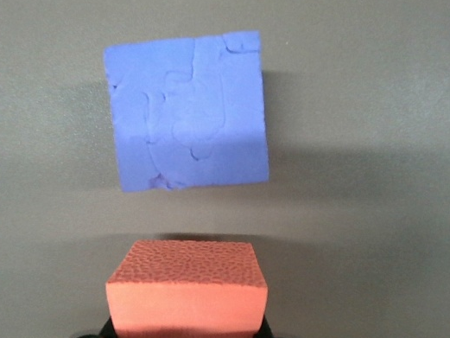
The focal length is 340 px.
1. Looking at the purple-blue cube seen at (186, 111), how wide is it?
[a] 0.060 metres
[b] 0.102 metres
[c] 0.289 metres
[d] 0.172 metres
[a] 0.060 metres
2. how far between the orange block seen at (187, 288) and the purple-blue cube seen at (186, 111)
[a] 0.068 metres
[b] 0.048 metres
[a] 0.068 metres
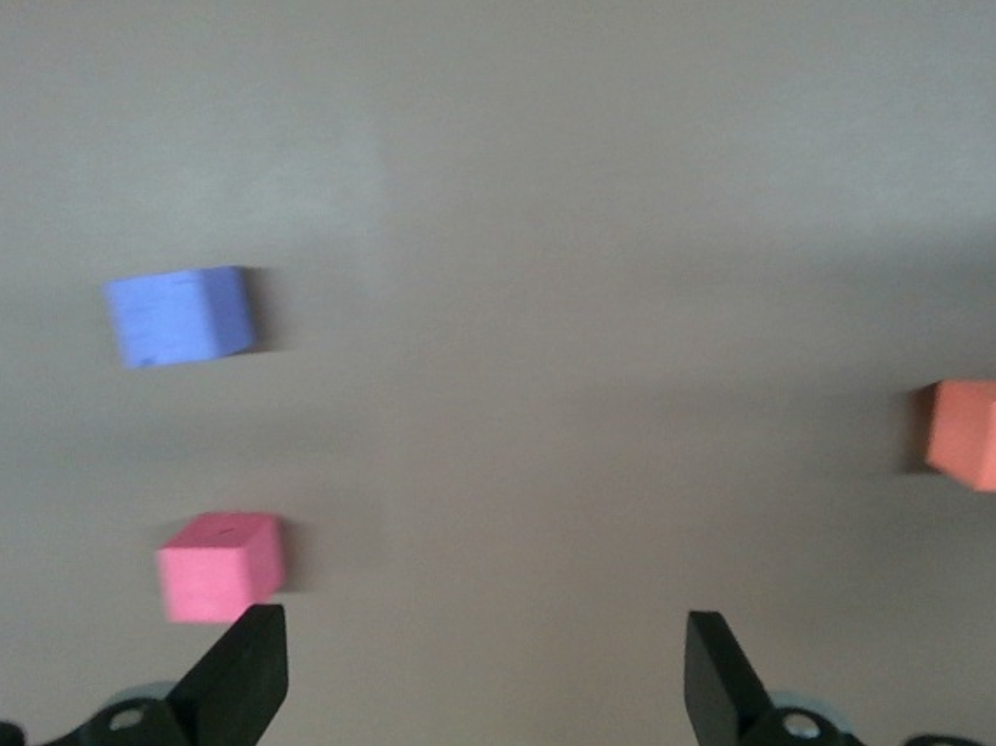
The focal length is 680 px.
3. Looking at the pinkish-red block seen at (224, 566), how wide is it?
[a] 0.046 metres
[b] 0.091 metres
[b] 0.091 metres
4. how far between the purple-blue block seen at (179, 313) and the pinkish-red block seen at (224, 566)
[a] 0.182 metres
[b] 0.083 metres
[a] 0.182 metres
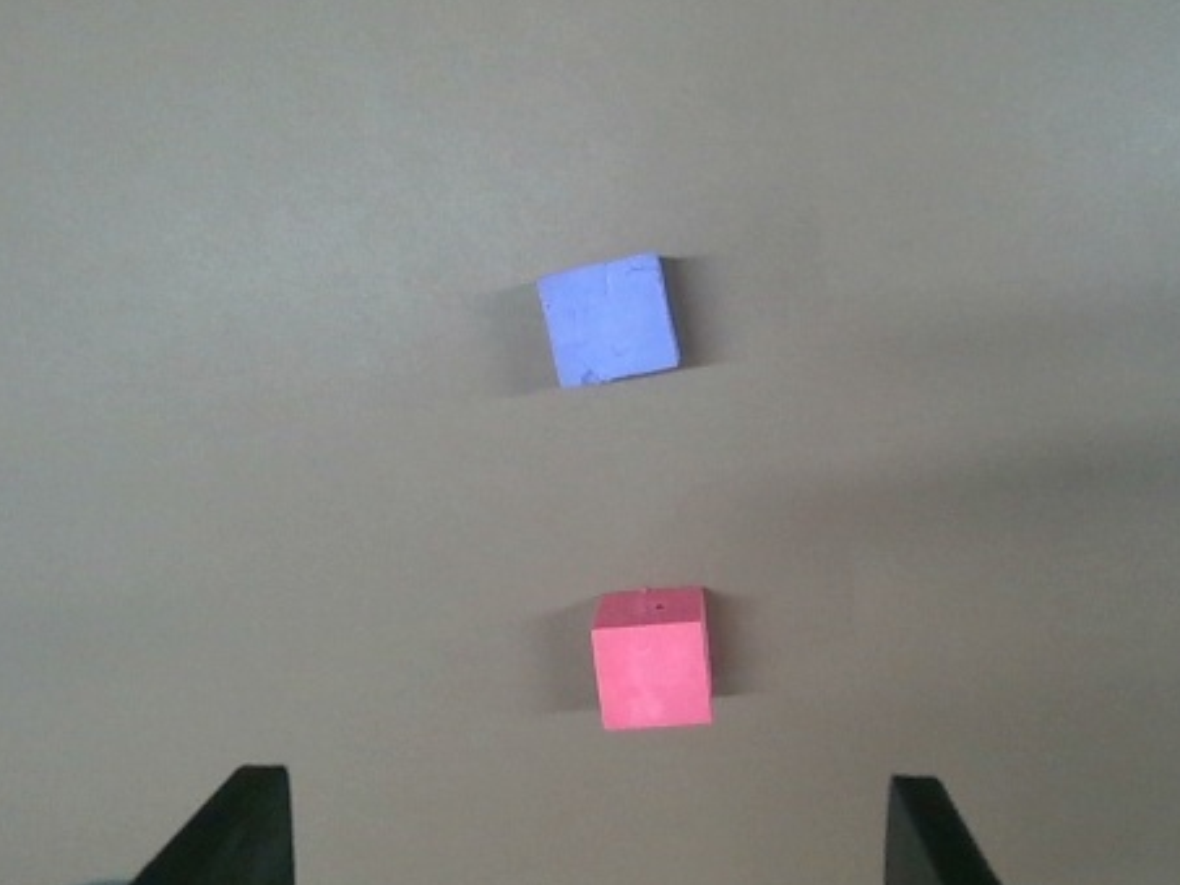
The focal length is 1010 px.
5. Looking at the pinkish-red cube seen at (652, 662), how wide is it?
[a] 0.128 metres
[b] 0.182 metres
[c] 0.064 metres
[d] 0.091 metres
[c] 0.064 metres
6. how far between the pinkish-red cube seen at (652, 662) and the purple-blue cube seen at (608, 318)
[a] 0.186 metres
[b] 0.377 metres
[a] 0.186 metres
